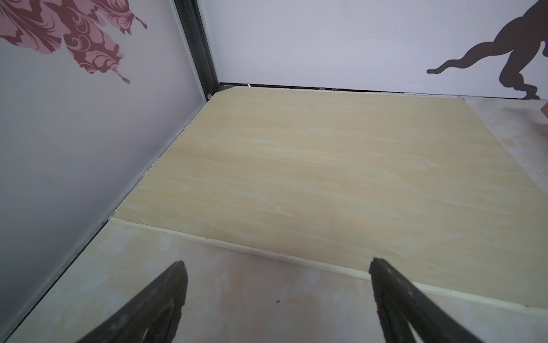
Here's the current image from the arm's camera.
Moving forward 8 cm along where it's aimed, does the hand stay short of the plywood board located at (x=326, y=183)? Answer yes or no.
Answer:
yes
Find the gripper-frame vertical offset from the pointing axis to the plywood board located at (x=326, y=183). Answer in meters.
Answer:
down by 0.034 m
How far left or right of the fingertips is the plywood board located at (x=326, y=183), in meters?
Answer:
right by 0.060 m
